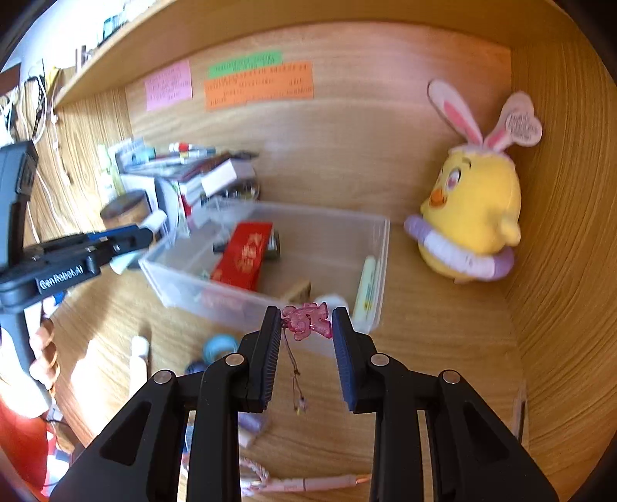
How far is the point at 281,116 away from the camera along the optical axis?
344 mm

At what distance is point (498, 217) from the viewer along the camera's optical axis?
0.185 m

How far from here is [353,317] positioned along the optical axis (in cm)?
23.5

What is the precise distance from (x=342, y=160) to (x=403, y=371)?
35.6cm

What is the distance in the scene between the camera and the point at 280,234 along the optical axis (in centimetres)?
33.8

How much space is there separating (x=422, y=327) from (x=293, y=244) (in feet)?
0.673

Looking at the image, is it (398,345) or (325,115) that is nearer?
(398,345)

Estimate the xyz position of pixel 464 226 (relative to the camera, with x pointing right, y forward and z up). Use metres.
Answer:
(0.173, 0.214, 0.032)

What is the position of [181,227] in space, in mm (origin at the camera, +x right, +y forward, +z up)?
(-160, 281, 38)

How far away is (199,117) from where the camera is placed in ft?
1.230

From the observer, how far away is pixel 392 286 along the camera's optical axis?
285 millimetres

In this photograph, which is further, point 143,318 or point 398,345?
point 143,318

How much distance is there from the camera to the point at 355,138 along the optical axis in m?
0.334

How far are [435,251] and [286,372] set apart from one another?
0.641 feet

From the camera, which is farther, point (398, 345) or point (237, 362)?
point (398, 345)

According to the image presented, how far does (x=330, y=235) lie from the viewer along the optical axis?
31.1 centimetres

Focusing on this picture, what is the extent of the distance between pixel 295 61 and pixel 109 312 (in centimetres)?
47.4

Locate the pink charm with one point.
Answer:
(307, 319)
